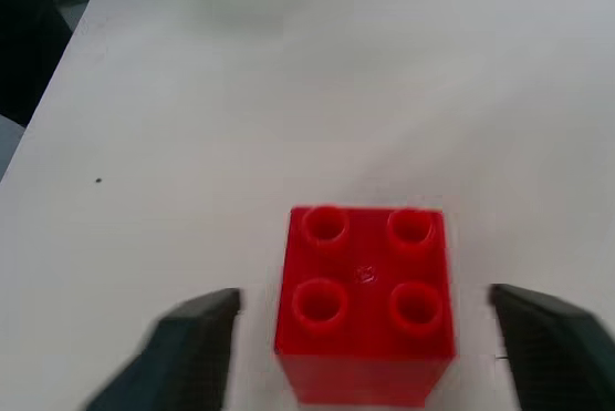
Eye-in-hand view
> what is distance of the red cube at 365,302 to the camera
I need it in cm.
about 9.3 cm
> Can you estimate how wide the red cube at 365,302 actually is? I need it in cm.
about 3.6 cm
